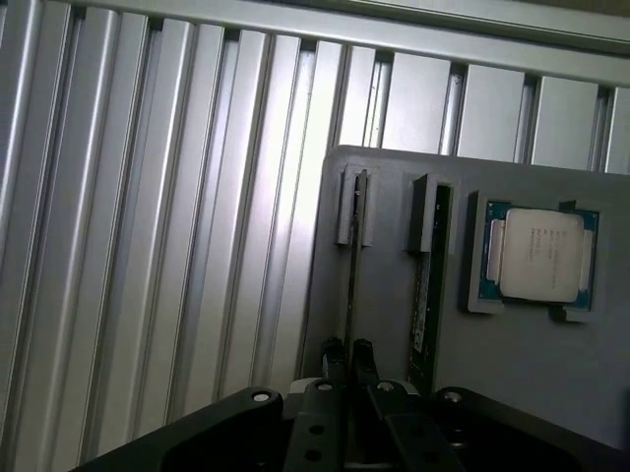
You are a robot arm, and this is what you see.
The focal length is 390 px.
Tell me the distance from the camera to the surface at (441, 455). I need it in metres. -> It's 0.073 m away.
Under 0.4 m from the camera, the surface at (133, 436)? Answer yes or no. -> yes
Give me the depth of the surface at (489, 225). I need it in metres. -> I'd estimate 0.182 m.
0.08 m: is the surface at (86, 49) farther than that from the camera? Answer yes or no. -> yes
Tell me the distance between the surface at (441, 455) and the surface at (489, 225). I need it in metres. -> They're about 0.133 m apart.
